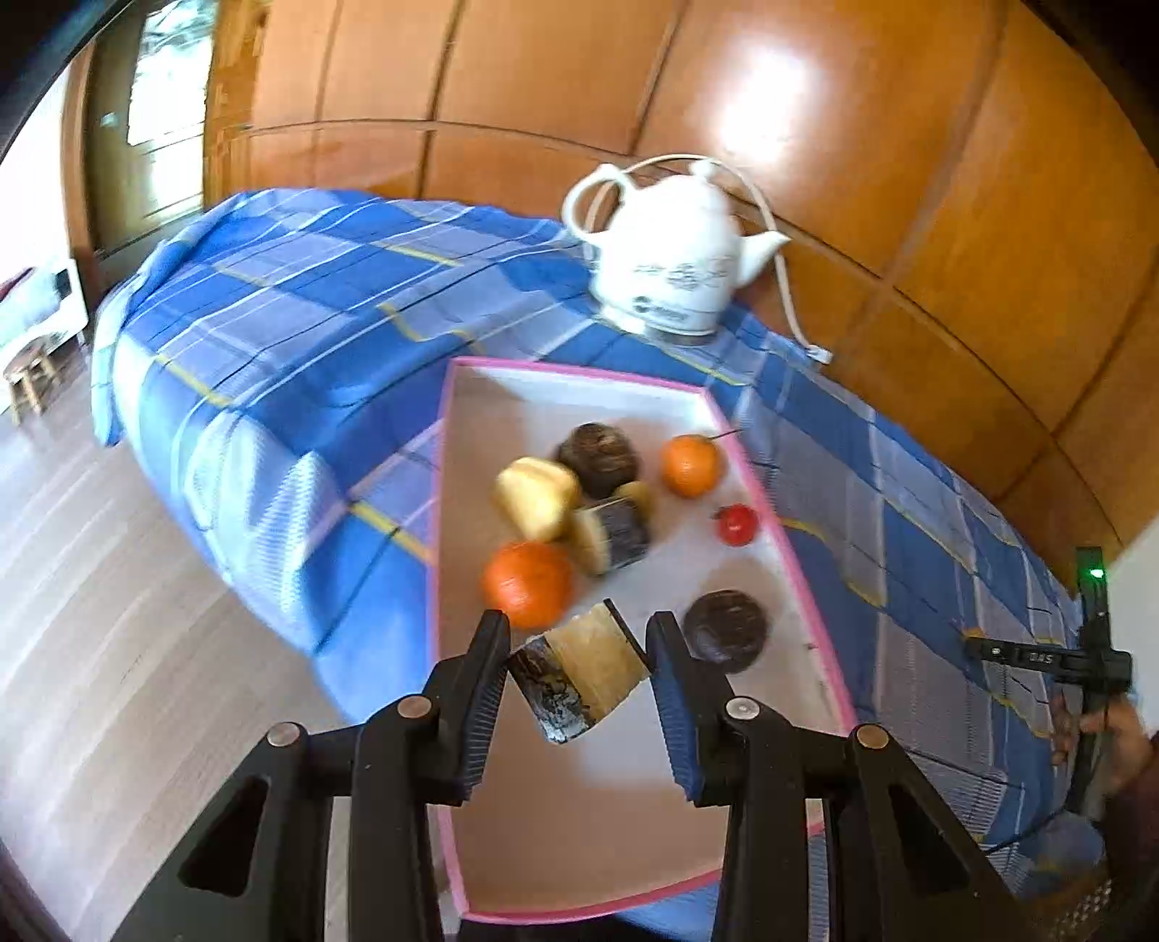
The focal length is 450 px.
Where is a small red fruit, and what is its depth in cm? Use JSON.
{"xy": [737, 524], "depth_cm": 25.1}
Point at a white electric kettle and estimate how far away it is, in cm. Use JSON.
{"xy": [674, 265], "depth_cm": 37.3}
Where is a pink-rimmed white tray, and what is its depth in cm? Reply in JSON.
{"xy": [580, 834], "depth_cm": 14.3}
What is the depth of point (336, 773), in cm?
6.1
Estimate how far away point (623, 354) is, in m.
0.389
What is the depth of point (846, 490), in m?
0.355
